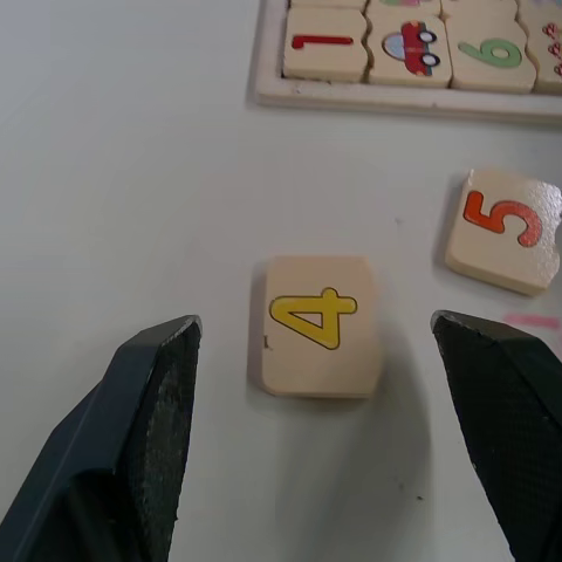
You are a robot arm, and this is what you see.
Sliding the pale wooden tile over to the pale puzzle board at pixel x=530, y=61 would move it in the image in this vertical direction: up.
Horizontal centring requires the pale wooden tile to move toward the left.
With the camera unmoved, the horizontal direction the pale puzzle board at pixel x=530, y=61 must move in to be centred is left.
